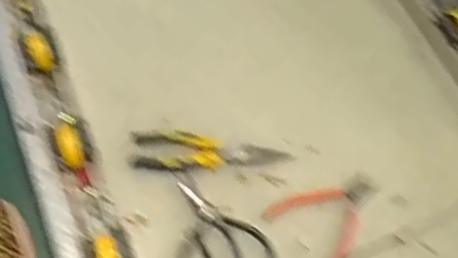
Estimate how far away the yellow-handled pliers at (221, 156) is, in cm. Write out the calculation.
Edges: (130, 164), (292, 156)
Physical size across the line of sight: about 20.4 cm
Size in the image = sqrt((292 - 130)^2 + (164 - 156)^2) = 162 px
Focal length: about 620 px
Depth = focal length * physical size / size in the image = 620 * 20.4 / 162 = 78.1 cm
